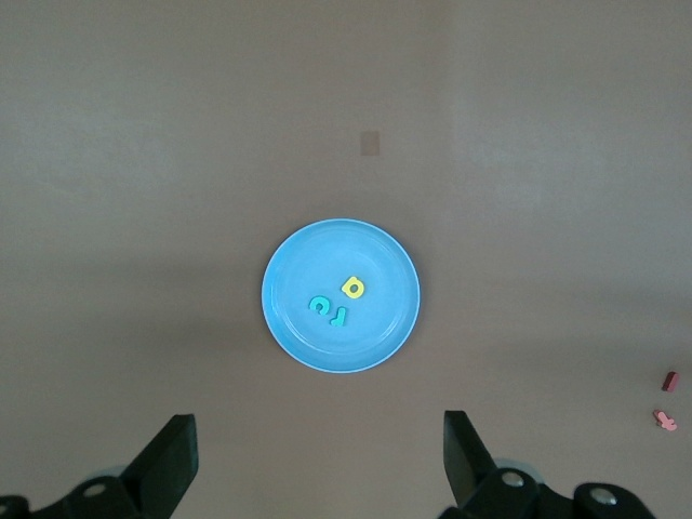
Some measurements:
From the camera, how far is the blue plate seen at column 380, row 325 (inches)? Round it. 22 inches
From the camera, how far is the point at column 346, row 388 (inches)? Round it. 22 inches
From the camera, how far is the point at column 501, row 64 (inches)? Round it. 20 inches
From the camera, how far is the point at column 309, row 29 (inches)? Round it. 20 inches
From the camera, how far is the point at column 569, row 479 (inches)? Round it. 23 inches
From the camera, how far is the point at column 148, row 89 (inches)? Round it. 20 inches
